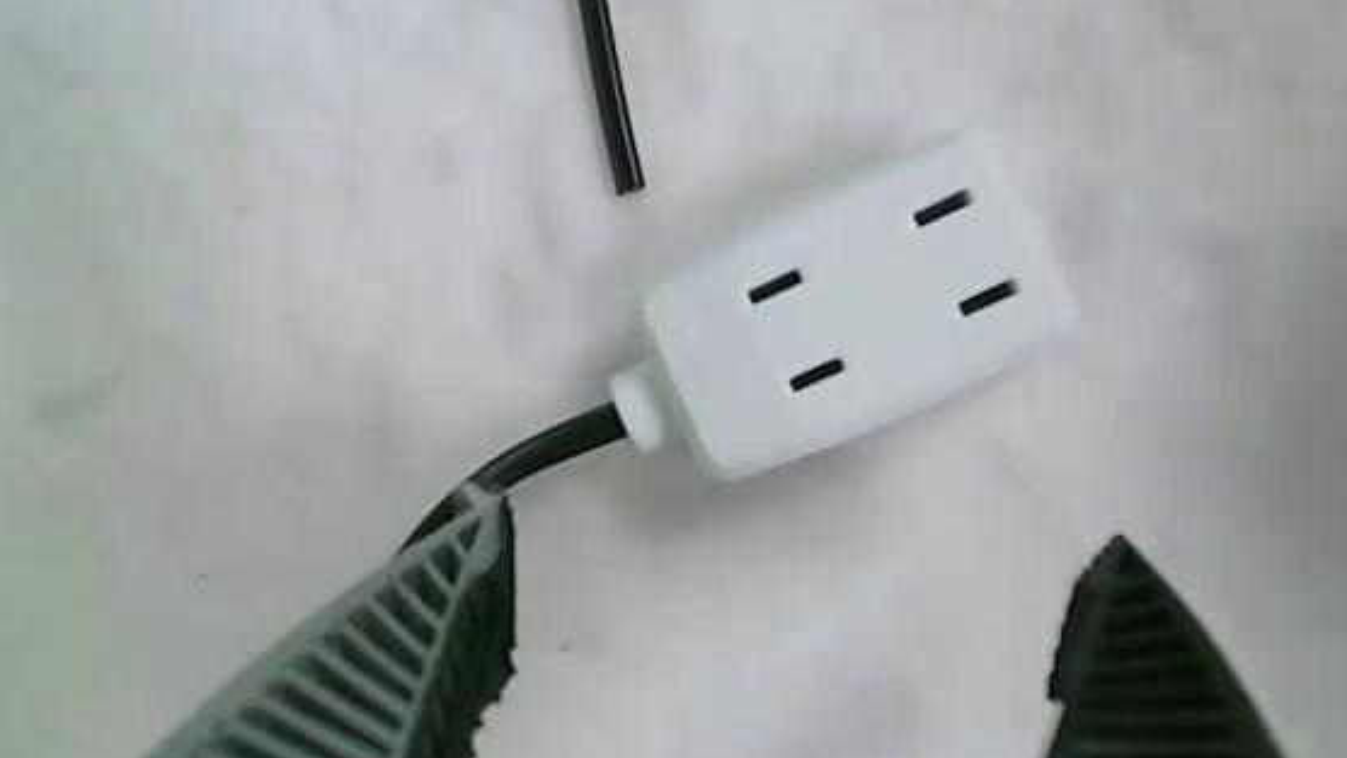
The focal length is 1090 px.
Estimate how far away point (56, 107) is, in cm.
17.1
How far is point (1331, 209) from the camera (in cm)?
13.8
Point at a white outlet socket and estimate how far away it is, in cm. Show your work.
Location: (858, 308)
Endpoints: (617, 408), (1037, 226)
Size in pixels = √((1037 − 617)² + (408 − 226)²) = 458 px
Physical size ≈ 5.5 cm
Distance = focal length × physical size ÷ size in pixels = 1090 × 5.5 ÷ 458 = 13.1 cm
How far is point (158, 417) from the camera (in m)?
0.17
